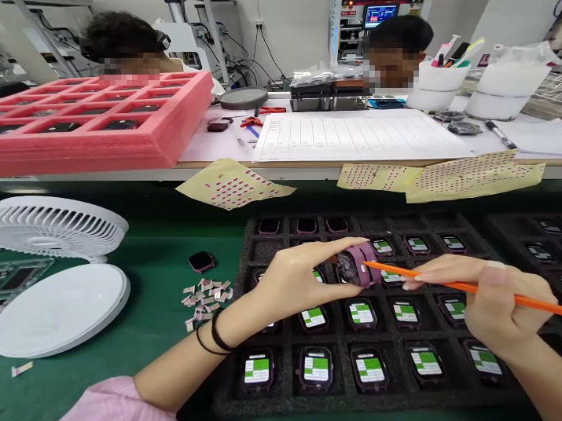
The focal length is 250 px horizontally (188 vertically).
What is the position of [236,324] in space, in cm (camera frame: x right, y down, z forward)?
(-4.0, 13.8, 25.9)

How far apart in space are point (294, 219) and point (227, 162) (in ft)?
0.77

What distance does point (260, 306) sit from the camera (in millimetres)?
256

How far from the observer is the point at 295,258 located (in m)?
0.24

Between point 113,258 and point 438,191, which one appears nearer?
point 438,191

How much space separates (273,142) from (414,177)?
0.22m

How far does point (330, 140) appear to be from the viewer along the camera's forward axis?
1.198 ft

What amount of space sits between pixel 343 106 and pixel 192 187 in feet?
1.40

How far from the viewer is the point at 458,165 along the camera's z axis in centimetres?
32.5

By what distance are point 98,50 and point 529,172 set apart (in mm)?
1234

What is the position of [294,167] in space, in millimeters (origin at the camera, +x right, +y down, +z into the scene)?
(21, -82, 344)

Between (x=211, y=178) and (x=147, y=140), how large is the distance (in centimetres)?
11.9

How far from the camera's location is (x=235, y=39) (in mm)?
2396

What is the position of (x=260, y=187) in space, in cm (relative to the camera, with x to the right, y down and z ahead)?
(-3.2, -5.2, 39.9)

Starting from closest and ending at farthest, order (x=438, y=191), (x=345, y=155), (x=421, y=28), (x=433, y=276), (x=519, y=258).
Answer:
1. (x=433, y=276)
2. (x=345, y=155)
3. (x=438, y=191)
4. (x=519, y=258)
5. (x=421, y=28)

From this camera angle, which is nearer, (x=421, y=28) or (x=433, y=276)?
(x=433, y=276)

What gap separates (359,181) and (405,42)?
0.74 m

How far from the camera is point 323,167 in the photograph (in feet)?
1.12

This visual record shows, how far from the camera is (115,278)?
457mm

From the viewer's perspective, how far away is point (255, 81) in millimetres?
2626

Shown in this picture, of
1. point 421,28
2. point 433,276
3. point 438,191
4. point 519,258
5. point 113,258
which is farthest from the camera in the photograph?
point 421,28

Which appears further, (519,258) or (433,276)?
(519,258)

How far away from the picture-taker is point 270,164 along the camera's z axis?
341 millimetres
